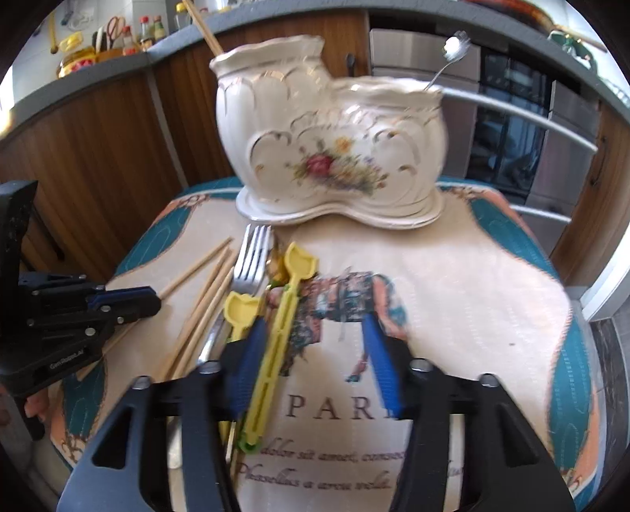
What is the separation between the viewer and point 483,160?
113.1 centimetres

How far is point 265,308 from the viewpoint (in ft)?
0.504

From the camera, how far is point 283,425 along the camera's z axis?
0.335 ft

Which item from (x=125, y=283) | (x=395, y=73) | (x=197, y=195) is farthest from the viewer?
(x=395, y=73)

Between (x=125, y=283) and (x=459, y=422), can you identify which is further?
(x=125, y=283)

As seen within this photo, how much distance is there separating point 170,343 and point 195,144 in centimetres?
50.4

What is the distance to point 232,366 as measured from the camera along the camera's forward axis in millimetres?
78

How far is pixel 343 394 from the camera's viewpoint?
0.112 metres

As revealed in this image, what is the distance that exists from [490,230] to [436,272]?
0.087 metres

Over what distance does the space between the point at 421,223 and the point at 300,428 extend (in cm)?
15.8

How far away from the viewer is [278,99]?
0.403 feet

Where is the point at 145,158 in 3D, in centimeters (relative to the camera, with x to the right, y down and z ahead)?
(-38.1, -22.9, 41.1)

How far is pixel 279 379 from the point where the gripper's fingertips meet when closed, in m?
0.036

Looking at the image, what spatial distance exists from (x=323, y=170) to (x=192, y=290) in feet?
0.437

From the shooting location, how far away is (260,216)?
0.635 ft

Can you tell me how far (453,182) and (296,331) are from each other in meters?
0.241

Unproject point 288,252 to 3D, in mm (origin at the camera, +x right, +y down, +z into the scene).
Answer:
(-19, -5, 168)

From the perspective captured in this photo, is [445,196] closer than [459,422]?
No

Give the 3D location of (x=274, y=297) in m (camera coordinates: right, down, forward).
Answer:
(-0.028, 0.025, 0.160)

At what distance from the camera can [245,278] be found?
174 mm

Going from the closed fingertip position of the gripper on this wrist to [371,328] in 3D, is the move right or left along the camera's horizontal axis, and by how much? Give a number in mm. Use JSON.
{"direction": "right", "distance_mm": 24}

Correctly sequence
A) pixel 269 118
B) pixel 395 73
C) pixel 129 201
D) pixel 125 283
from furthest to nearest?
pixel 129 201
pixel 395 73
pixel 125 283
pixel 269 118

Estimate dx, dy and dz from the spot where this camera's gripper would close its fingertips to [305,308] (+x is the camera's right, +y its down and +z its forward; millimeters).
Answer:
(-7, -6, 24)

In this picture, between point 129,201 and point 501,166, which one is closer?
point 129,201

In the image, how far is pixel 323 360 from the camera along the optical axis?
0.127m

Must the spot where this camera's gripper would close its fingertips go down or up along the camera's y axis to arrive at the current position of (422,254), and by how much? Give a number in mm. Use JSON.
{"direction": "up", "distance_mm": 41}

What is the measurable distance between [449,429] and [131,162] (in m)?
0.594
